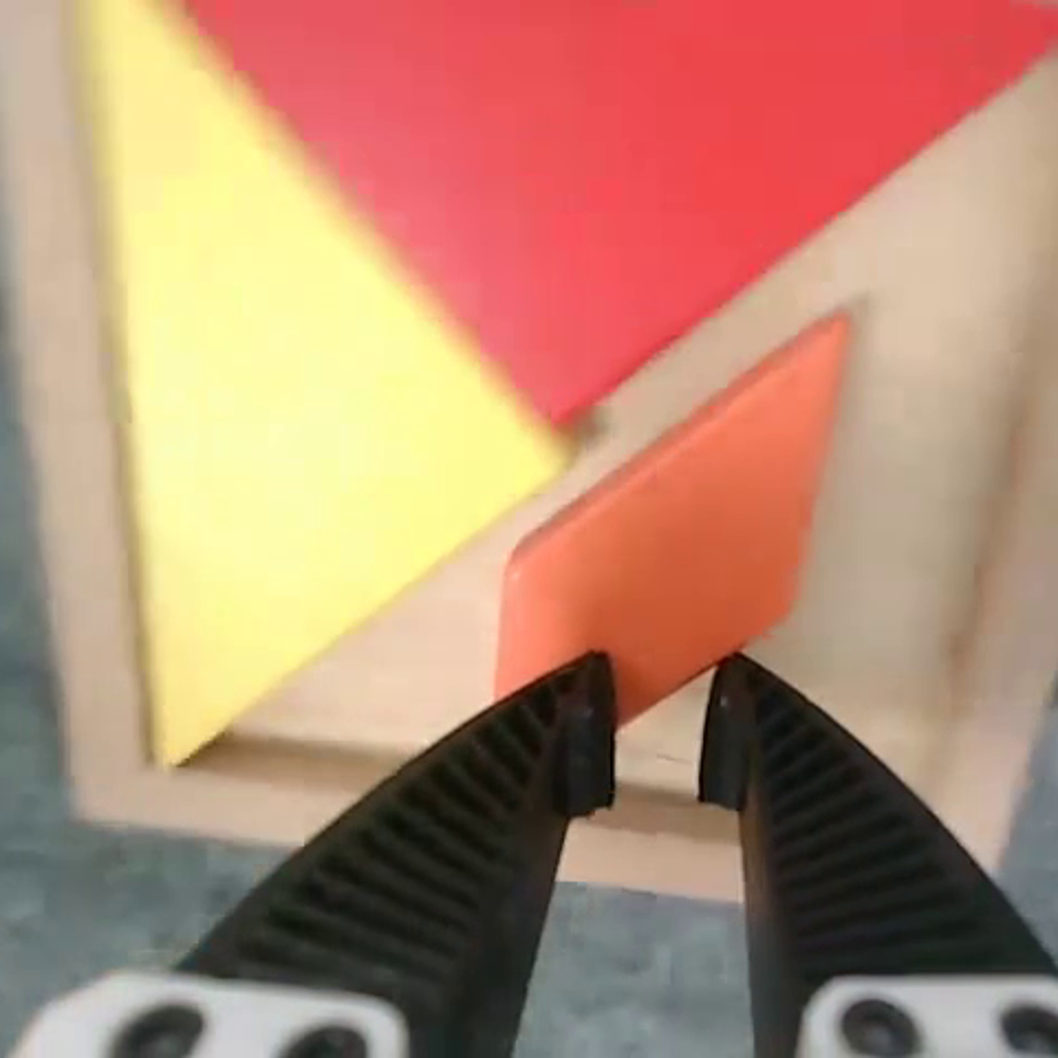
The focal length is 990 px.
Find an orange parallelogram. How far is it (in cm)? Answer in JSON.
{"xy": [679, 532], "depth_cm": 11.7}
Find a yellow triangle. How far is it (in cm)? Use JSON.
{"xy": [283, 419], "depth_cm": 11.5}
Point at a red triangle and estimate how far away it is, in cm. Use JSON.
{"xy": [613, 157], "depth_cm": 10.2}
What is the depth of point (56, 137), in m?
0.101
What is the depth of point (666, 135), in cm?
10.1
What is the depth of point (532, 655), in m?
0.126
